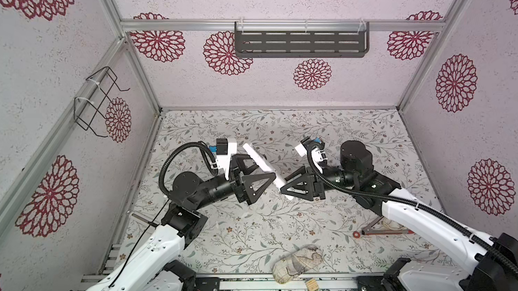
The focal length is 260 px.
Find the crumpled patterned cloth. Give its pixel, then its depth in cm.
(303, 259), 77.8 cm
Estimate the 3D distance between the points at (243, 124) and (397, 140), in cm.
67.8
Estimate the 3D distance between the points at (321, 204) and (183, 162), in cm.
56.5
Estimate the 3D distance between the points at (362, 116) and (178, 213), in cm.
93.7
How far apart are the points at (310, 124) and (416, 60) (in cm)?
51.7
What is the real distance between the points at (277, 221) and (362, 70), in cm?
73.1
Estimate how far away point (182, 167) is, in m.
1.027
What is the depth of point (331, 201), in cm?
94.0
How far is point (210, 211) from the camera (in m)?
0.915
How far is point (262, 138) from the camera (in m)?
1.124
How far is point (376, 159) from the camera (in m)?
1.060
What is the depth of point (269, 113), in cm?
122.4
